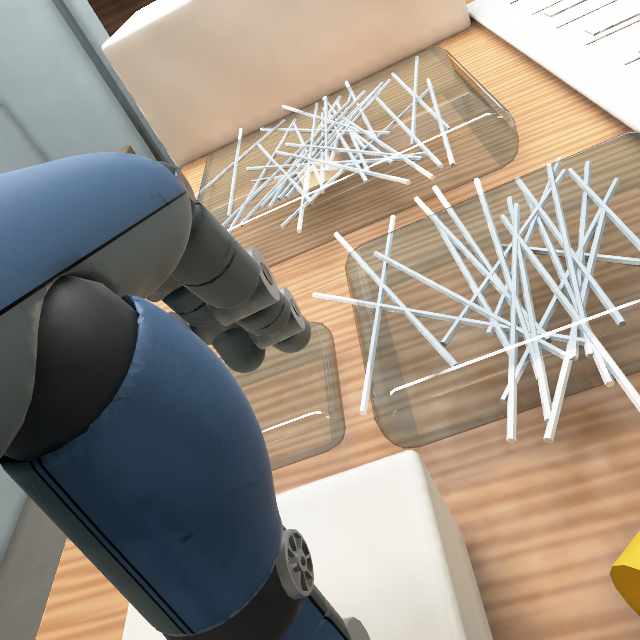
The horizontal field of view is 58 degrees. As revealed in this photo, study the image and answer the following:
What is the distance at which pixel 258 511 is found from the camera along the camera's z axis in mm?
134

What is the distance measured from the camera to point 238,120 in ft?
4.629

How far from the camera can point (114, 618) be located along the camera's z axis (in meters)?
0.540

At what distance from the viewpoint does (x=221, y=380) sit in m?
0.128

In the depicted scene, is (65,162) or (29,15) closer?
(65,162)

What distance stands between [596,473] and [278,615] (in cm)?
38.4

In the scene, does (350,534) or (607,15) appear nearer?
(350,534)

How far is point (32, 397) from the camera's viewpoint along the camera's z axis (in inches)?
4.05

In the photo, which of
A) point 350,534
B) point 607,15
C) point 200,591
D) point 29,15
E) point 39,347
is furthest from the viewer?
point 29,15

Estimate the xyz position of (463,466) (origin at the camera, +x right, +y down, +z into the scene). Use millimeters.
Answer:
(124, 126, 502)

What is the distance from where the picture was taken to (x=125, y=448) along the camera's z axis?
111mm

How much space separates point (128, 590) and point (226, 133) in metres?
1.413

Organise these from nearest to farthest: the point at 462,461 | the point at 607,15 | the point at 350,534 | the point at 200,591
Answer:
1. the point at 200,591
2. the point at 350,534
3. the point at 462,461
4. the point at 607,15

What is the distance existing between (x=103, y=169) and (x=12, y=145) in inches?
118.81

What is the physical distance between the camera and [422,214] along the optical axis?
2.721ft

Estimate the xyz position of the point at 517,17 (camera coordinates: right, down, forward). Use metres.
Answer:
(0.405, -0.620, 1.192)

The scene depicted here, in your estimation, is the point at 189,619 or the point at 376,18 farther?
the point at 376,18

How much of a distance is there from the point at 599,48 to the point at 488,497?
802mm

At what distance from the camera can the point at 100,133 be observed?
2869 millimetres

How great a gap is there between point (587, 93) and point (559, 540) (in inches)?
26.86

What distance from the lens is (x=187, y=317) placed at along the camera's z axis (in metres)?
0.301

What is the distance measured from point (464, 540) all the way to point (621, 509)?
0.380 ft

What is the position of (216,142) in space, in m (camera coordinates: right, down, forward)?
(-0.256, -0.440, 1.440)
